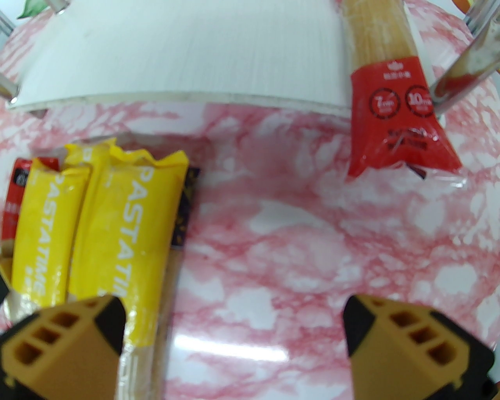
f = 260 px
Were the two exactly the same model, which would appear tinier in this gripper's view, the red pack at (396, 129) or the yellow spaghetti pack at (52, 197)? Answer: The yellow spaghetti pack
Measured horizontally, which is nearer the left border of the photo: the red pack at (396, 129) or the yellow spaghetti pack at (52, 197)? Answer: The yellow spaghetti pack
Which would survive longer if the image were gradually cropped from the right: the yellow spaghetti pack at (52, 197) or the red pack at (396, 129)? Answer: The yellow spaghetti pack
Measuring in pixels up from the bottom edge of the photo, is the red pack at (396, 129) at a lesser height than the yellow spaghetti pack at (52, 197)? Answer: No
Which would a lidar pulse from the camera bounce back from sooner: the red pack at (396, 129) or the yellow spaghetti pack at (52, 197)? Answer: The red pack
